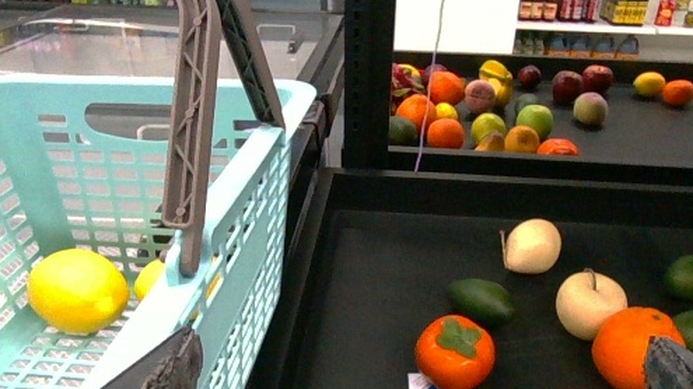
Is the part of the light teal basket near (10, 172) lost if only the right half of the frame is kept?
yes
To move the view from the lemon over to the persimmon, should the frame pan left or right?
right
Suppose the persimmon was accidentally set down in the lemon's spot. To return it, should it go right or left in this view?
right
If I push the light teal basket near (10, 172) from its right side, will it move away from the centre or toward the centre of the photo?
away from the centre
